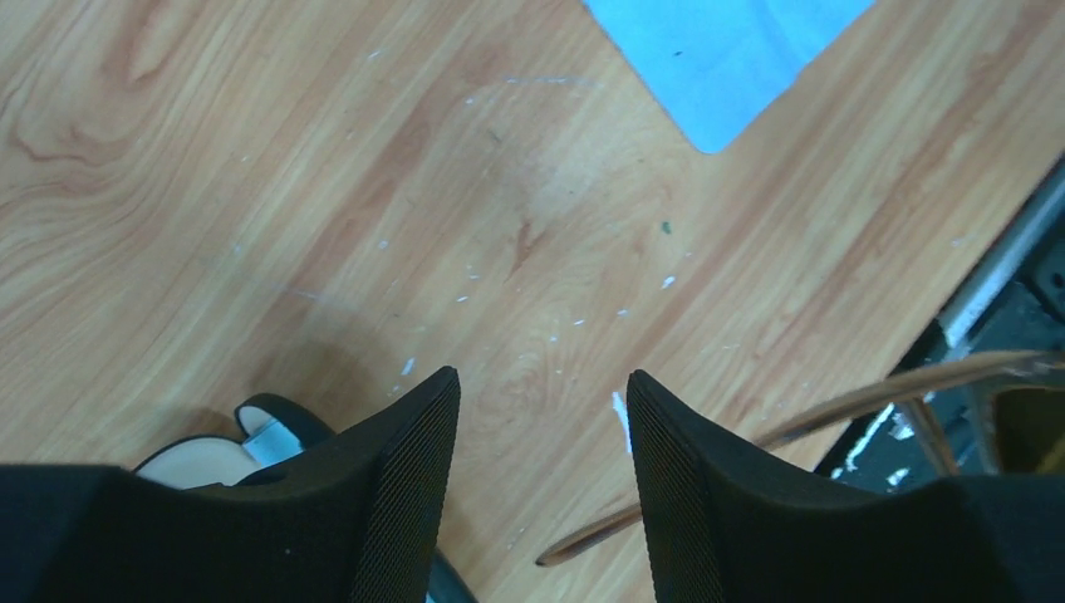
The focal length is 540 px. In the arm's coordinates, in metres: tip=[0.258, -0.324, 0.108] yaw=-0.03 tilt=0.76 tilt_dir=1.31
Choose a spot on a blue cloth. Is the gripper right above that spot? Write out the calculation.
Blue cloth: at (719, 53)
Going straight down, the gripper lands at: (496, 318)
Offset right in the image: about 0.096 m
Offset up in the image: about 0.119 m
Image right, in the arm's axes = (cos(yaw), sin(yaw)) = (cos(-0.03), sin(-0.03)) = (1.000, -0.030)
Image up, in the arm's axes = (-sin(yaw), cos(yaw)) = (0.030, 1.000)
Move = offset right * image right + offset up * image up = 0.096 * (1.000, -0.030) + 0.119 * (0.030, 1.000) = (0.100, 0.116) m
New position = tip + move = (0.258, -0.324) + (0.100, 0.116) = (0.358, -0.208) m
Length of the move = sqrt(0.100^2 + 0.116^2) = 0.153 m
Lined up (within 0.02 m)? 0.153 >= 0.02, so no
